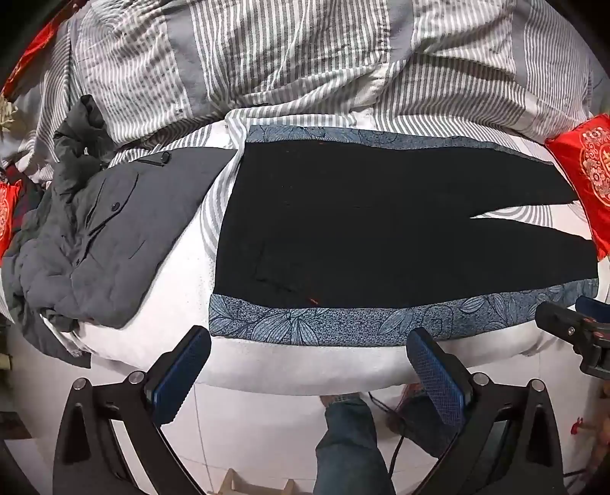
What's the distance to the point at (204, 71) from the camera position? The distance between the lens and the point at (204, 71) is 31 cm.
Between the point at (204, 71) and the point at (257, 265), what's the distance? From the point at (204, 71) to the point at (257, 265) it is 40 cm.
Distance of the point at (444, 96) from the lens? The distance from the camera to the point at (444, 96) is 34 cm.
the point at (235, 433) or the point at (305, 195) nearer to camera Measured from the camera, the closer of the point at (235, 433) and the point at (305, 195) is the point at (305, 195).
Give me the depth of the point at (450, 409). From the lens, the point at (450, 409) is about 6 cm away.
